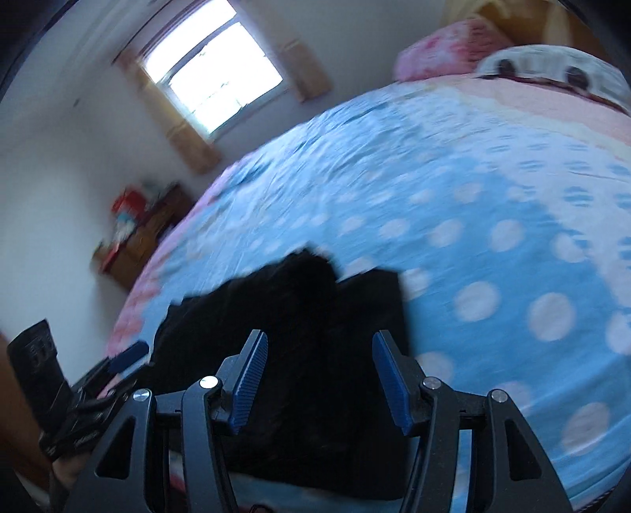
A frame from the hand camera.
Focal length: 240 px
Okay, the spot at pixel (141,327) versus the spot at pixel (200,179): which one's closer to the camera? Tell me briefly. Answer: The spot at pixel (141,327) sits closer.
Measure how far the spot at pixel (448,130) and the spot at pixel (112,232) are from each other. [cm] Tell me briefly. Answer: I'd say 280.1 cm.
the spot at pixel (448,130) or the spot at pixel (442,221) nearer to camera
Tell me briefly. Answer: The spot at pixel (442,221), it seems.
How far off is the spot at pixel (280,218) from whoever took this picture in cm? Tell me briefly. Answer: I'd say 41.8 cm.
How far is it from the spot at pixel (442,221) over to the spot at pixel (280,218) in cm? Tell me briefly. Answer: I'd say 28.7 cm.
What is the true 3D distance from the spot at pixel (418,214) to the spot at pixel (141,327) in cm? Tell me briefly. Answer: Just about 62.0 cm.
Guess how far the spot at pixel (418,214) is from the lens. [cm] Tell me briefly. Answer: About 22.8 cm from the camera.
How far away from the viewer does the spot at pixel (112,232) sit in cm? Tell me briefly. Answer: It's about 182.5 cm away.
